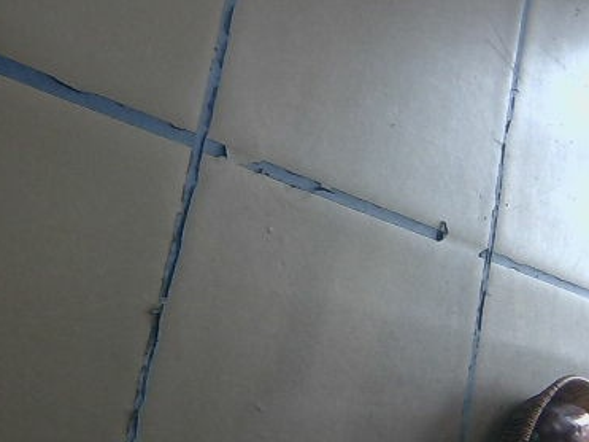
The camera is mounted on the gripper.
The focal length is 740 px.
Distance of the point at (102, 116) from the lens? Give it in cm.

41.8 centimeters.

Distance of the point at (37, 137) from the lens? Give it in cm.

38.9 centimeters.

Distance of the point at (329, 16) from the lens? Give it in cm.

56.3 centimeters.

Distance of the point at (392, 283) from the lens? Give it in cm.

64.1 centimeters.

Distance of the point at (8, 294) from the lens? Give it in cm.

38.3 centimeters.

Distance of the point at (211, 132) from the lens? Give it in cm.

48.1 centimeters.

